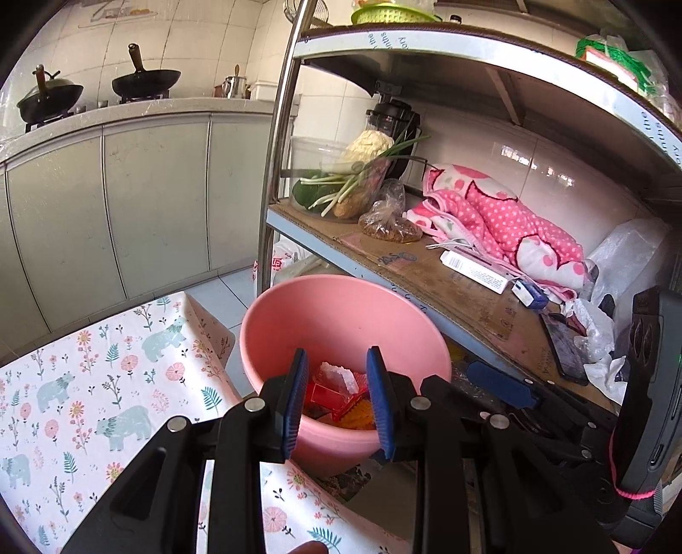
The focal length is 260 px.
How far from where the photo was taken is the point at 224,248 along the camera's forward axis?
41.15 inches

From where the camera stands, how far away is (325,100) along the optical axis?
81.0cm

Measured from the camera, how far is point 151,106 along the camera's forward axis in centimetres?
50.0

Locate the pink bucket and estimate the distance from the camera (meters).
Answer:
(299, 311), 0.340 meters

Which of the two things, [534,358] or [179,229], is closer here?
[534,358]

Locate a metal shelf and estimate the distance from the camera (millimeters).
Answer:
(426, 273), 398 millimeters

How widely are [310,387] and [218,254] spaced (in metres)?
0.923

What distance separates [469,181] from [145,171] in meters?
0.955

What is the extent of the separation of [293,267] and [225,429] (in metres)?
0.560

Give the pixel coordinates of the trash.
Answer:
(337, 384)

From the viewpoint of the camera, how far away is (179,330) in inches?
9.88

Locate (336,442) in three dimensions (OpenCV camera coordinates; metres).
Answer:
(-0.003, 0.128, 0.193)

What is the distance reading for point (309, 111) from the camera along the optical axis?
872mm

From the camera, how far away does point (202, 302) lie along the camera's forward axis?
0.968 m

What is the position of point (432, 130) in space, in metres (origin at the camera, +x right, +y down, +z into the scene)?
(0.261, -0.447, 0.606)

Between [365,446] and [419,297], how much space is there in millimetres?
226

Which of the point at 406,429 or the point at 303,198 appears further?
the point at 303,198

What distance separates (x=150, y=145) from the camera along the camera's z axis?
0.583 metres

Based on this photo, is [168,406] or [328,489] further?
[328,489]

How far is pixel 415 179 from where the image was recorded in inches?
26.85
